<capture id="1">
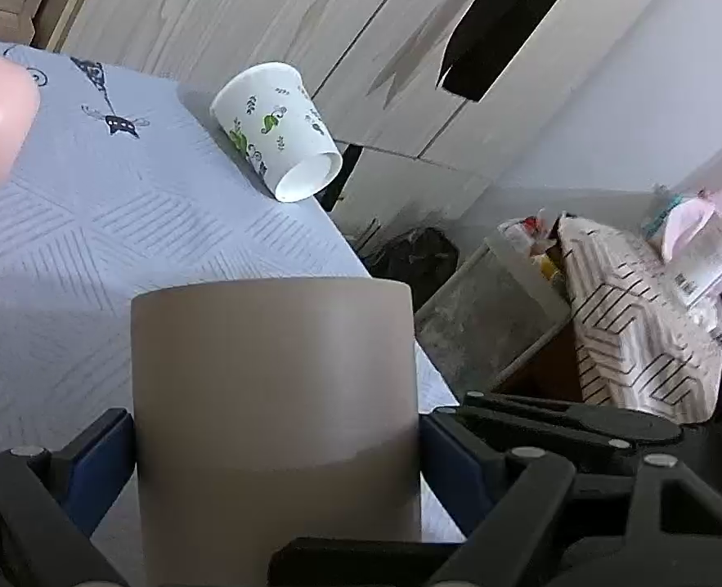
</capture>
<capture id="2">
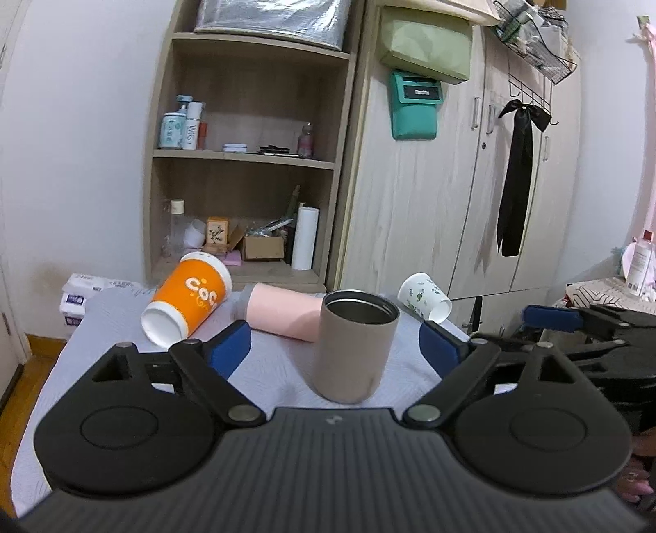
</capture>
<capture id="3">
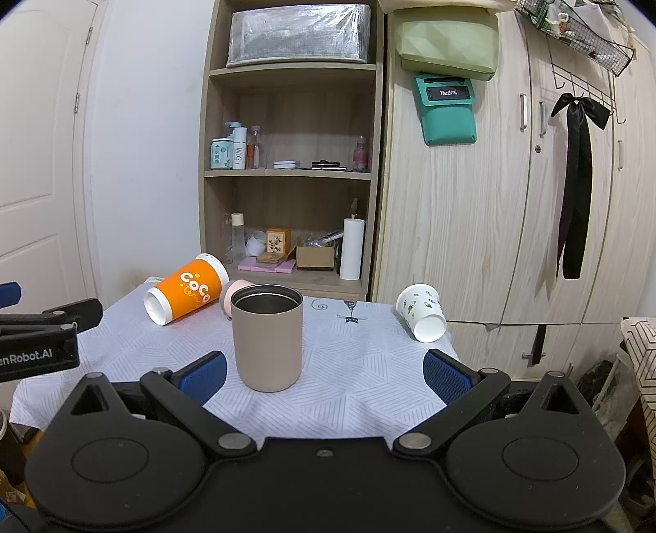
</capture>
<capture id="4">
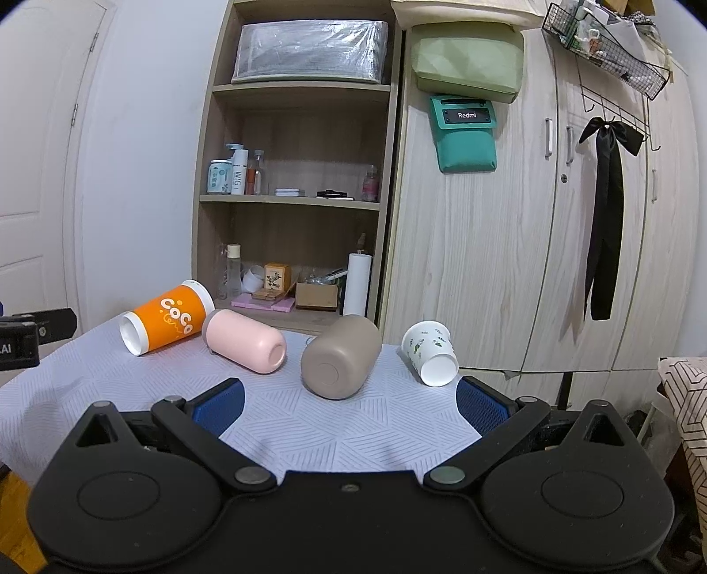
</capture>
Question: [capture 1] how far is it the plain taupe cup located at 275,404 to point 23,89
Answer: 7.5 inches.

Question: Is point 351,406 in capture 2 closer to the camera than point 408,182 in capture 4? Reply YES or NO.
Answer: YES.

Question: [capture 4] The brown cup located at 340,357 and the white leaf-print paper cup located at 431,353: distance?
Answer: 5.2 inches.

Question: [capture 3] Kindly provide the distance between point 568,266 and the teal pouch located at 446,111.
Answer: 19.7 inches.

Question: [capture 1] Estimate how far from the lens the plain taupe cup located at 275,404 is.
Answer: 4.5 inches.

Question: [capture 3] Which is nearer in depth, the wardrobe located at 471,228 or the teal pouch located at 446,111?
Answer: The teal pouch.

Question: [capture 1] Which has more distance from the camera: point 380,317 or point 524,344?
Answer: Point 524,344.

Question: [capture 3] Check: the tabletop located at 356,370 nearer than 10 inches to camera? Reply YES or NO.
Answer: NO.

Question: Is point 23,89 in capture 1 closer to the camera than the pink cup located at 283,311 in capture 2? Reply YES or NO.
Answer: YES.

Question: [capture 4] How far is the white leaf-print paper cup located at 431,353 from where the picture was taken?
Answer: 16.1 inches.

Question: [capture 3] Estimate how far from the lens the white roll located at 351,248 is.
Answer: 34.6 inches.

